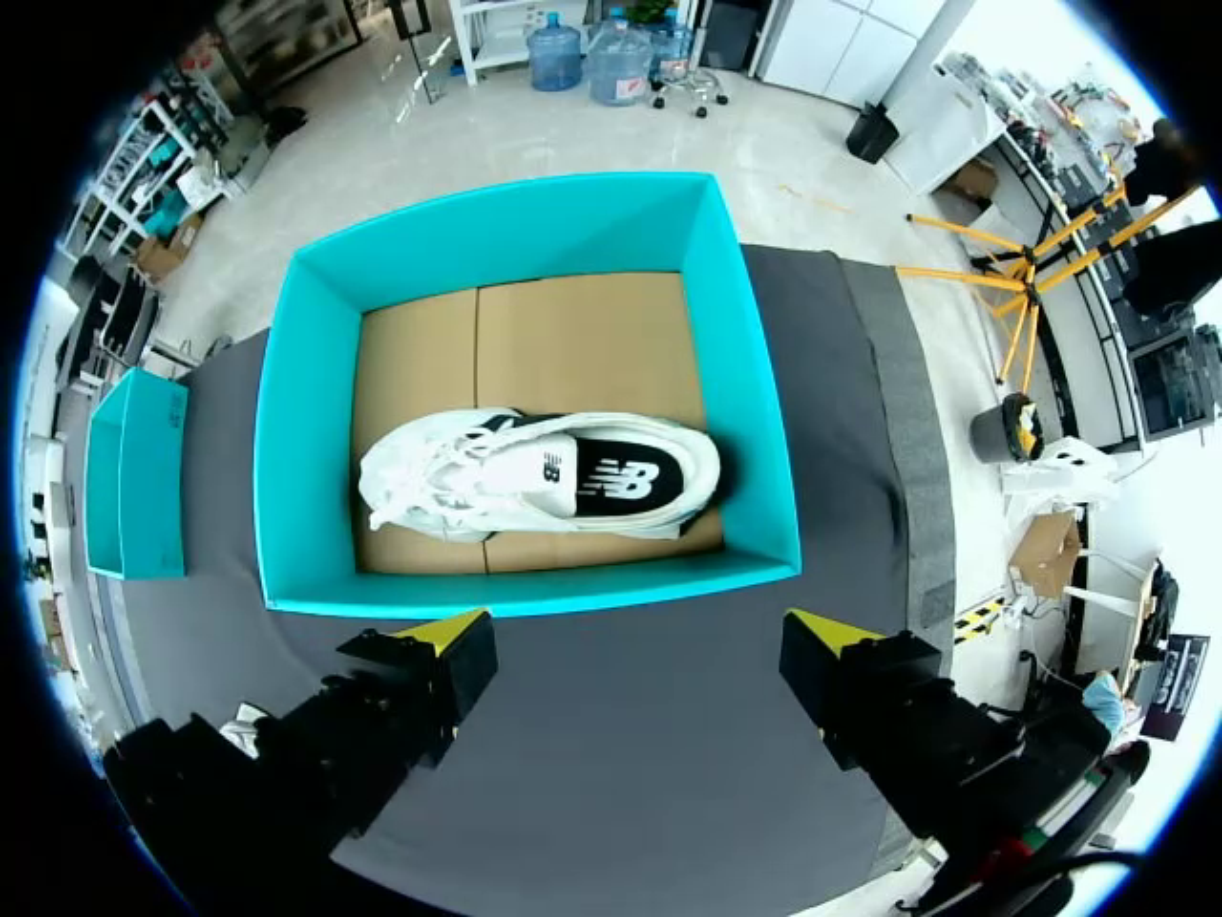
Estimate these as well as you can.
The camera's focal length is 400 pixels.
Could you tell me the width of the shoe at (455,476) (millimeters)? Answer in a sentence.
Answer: Side to side, the width of the shoe at (455,476) is about 73 mm.
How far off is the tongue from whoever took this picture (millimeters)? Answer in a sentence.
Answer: Looking through the camera, the tongue is about 255 mm away.
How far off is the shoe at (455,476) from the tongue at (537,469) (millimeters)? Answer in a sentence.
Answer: The straight-line distance between the tongue at (537,469) and the shoe at (455,476) is 60 mm.
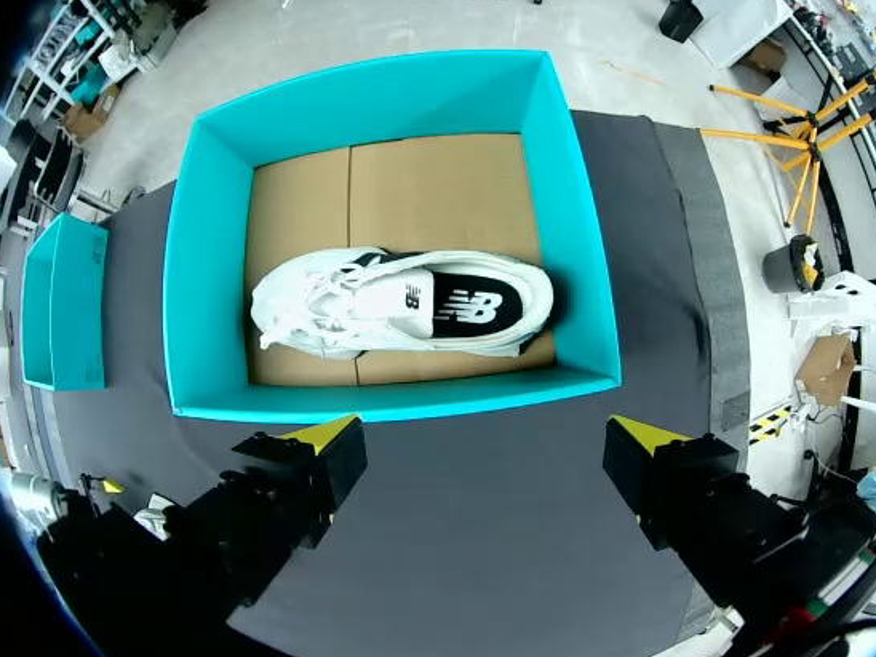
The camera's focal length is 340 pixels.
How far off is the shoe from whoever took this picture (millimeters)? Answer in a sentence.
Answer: Looking through the camera, the shoe is about 255 mm away.
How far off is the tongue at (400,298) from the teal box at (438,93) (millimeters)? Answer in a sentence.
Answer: The straight-line distance between the teal box at (438,93) and the tongue at (400,298) is 210 mm.
